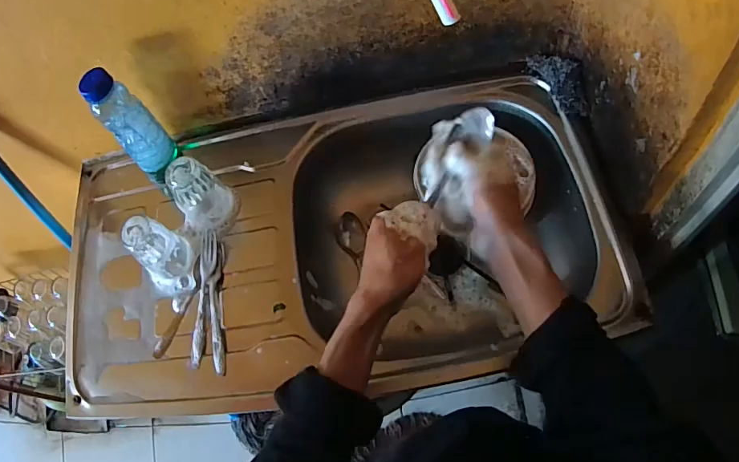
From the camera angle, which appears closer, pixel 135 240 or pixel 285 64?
pixel 135 240

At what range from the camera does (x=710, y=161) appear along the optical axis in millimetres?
397

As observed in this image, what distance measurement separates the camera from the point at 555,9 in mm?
571

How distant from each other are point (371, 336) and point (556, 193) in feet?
1.218

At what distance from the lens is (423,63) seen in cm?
64.6

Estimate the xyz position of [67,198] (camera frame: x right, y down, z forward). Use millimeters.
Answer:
(-505, -47, 719)

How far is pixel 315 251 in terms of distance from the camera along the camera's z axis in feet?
2.222

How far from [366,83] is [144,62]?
301 mm

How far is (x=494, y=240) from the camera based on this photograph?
0.430 meters

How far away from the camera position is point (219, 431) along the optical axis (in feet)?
4.558

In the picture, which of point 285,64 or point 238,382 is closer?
point 238,382

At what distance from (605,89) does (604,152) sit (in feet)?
0.267

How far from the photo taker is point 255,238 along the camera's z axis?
61.5 centimetres

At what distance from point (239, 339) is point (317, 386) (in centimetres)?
19.6

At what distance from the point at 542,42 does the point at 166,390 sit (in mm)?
669

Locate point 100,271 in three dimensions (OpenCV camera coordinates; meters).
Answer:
(-0.373, 0.061, 0.615)

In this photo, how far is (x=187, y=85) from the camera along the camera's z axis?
603 mm

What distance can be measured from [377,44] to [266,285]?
328mm

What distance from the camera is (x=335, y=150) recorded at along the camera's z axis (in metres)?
0.823

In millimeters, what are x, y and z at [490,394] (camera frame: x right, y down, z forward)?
(353, 483, 1369)
